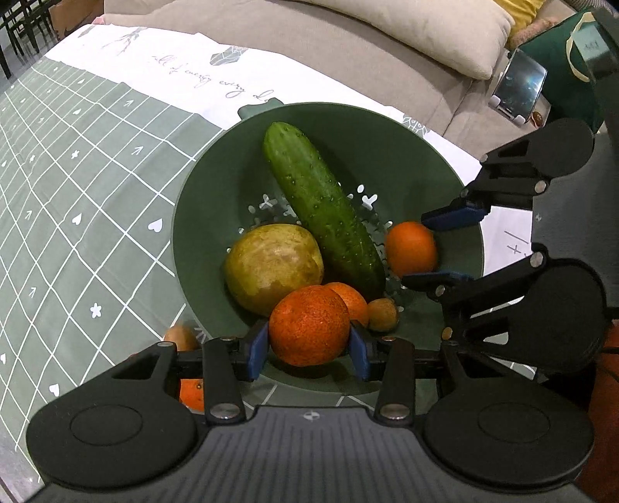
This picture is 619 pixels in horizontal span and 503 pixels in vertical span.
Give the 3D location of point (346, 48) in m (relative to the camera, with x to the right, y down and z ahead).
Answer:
(0.054, -0.318, 0.351)

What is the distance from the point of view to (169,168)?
0.830 ft

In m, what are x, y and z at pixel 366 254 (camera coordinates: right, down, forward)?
(0.038, -0.003, 0.198)

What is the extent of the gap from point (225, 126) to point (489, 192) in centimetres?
25.7

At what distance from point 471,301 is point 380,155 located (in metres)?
0.14

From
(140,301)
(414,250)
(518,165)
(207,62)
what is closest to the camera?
(518,165)

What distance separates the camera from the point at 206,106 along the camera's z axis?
0.933 feet

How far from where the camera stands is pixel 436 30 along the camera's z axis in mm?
299

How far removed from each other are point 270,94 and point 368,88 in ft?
0.43

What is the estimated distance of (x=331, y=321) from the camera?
5.25 inches

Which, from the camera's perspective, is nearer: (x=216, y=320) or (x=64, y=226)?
(x=216, y=320)

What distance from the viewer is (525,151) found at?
124 mm

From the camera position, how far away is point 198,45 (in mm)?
334

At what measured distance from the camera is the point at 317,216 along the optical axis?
0.19 m

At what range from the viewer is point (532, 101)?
313mm

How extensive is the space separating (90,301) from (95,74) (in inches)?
15.95

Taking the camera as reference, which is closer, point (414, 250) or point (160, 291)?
point (414, 250)

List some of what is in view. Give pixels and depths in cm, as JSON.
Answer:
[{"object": "beige sofa", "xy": [348, 58], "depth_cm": 34.4}, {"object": "green colander bowl", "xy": [387, 132], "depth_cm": 20.0}, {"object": "pear", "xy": [273, 267], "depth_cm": 16.8}, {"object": "cucumber", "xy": [321, 205], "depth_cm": 18.8}, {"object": "rough orange", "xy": [310, 325], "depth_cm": 13.0}]
